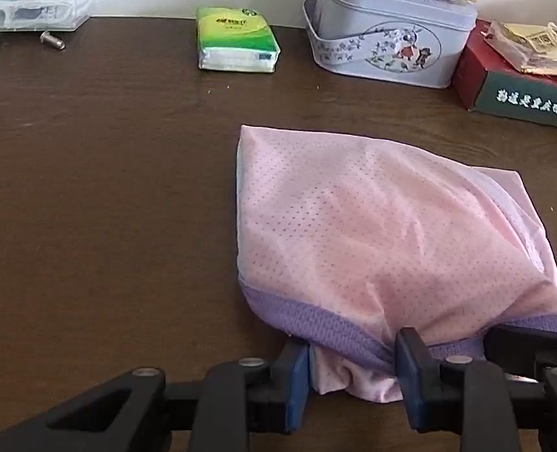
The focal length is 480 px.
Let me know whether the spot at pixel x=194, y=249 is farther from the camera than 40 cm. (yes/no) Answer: no
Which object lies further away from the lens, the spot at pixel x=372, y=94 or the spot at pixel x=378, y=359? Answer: spot at pixel x=372, y=94
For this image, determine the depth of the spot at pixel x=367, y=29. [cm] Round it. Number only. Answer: 29
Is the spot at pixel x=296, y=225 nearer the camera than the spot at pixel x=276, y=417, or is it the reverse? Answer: spot at pixel x=276, y=417
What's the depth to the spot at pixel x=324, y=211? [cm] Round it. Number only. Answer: 16
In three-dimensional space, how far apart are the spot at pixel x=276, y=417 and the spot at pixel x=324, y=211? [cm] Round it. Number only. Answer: 8
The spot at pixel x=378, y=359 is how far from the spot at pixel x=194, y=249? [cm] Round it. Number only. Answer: 9
